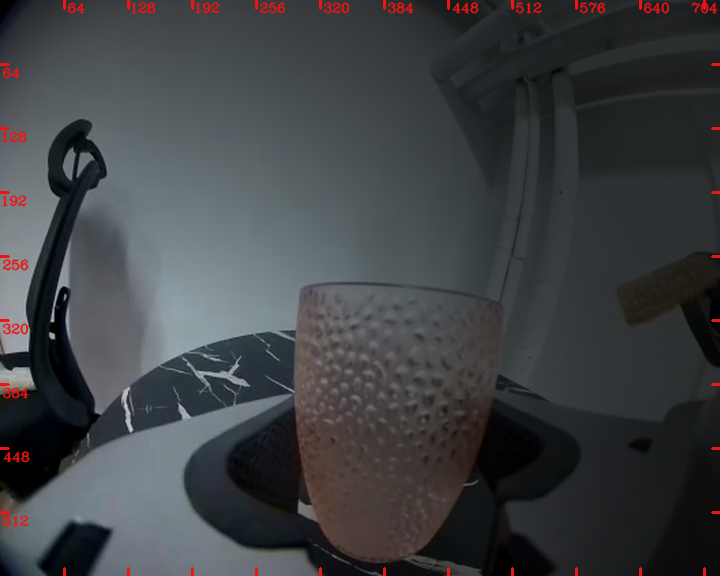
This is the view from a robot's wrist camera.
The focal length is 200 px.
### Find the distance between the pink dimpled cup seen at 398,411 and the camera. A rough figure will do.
49 mm

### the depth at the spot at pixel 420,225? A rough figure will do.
844 mm

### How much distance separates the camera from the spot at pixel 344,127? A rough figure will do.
669 mm

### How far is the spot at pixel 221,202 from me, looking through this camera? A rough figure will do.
595 mm

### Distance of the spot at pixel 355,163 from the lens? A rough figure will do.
710 mm

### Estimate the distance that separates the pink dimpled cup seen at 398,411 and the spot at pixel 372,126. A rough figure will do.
941 mm

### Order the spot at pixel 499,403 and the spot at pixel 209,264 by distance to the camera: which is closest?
the spot at pixel 499,403

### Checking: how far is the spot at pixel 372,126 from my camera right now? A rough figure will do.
700 mm

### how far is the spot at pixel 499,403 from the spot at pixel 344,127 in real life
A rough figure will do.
897 mm

